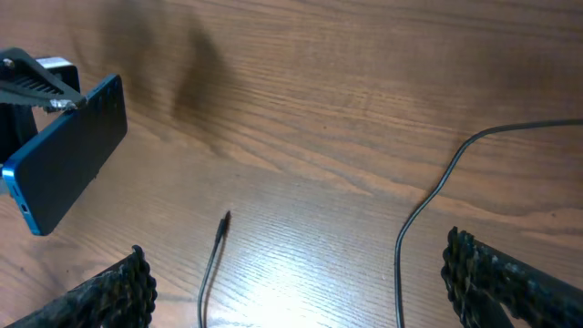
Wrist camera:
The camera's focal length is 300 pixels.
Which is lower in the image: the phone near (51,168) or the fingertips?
The fingertips.

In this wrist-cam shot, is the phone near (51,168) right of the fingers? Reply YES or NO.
NO

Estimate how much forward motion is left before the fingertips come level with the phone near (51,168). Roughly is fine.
0.13 metres forward.

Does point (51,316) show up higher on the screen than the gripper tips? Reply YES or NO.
NO.

